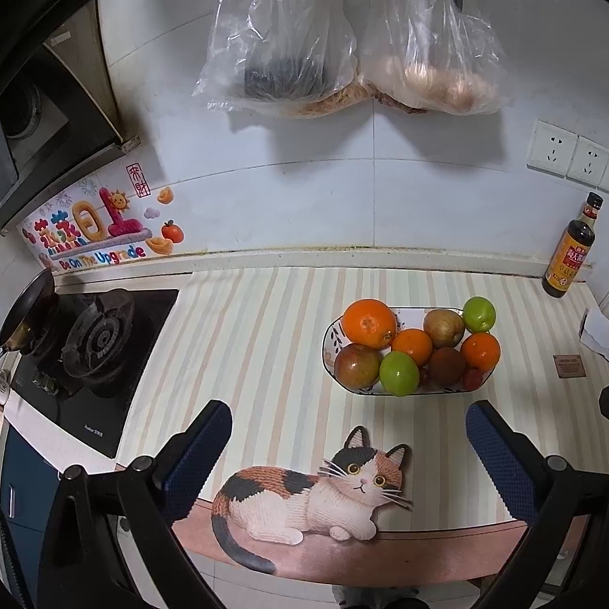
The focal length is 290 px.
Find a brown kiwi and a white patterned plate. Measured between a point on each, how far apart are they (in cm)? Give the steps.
Brown kiwi: at (446, 367), depth ~ 37.8 cm
White patterned plate: at (334, 335), depth ~ 45.9 cm
Offset across the image ~ 16.3 cm
Depth offset = 45.9 - 37.8 = 8.1 cm
Straight-line distance = sqrt(offset across the image**2 + depth offset**2) = sqrt(16.3**2 + 8.1**2) = 18.2 cm
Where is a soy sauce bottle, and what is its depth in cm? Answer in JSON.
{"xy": [573, 248], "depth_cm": 41.2}
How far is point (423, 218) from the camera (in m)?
0.488
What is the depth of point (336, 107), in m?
0.305
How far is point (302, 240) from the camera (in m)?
0.552
